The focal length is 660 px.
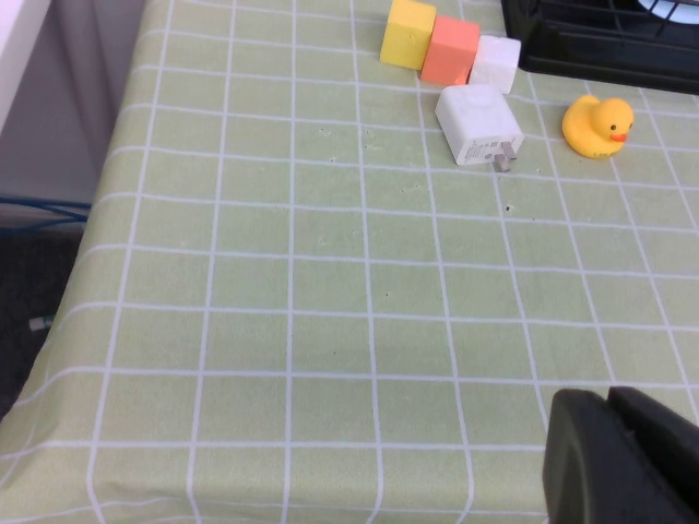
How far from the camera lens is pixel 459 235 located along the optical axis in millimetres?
450

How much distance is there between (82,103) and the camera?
938 millimetres

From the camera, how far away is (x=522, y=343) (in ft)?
1.34

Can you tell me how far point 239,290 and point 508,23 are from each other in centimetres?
35.6

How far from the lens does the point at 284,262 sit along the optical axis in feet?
1.37

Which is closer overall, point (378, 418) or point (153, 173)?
point (378, 418)

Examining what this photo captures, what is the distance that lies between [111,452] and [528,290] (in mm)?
268

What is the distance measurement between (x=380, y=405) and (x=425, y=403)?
1.03 inches

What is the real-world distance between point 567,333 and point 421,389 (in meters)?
0.11

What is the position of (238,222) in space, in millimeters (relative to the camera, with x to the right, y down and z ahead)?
(-70, -32, 430)

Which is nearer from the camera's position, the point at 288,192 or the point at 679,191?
the point at 288,192

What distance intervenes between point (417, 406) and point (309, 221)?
0.469 ft

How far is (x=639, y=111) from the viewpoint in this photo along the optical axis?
54.8cm

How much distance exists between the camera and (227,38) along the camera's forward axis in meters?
0.53

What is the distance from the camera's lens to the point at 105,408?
0.35 m

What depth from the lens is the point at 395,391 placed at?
379 mm

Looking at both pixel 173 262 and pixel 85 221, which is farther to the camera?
pixel 85 221

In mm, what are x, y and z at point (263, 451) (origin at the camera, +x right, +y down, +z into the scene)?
(-43, 96, 349)

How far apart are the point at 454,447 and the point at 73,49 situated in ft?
2.46

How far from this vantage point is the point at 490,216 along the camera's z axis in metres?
0.46

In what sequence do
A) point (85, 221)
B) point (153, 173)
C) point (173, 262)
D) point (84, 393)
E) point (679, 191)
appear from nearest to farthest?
1. point (84, 393)
2. point (173, 262)
3. point (153, 173)
4. point (679, 191)
5. point (85, 221)

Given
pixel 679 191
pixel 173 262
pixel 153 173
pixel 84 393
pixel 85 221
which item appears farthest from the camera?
pixel 85 221

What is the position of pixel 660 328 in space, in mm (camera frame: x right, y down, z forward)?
(203, 37, 430)
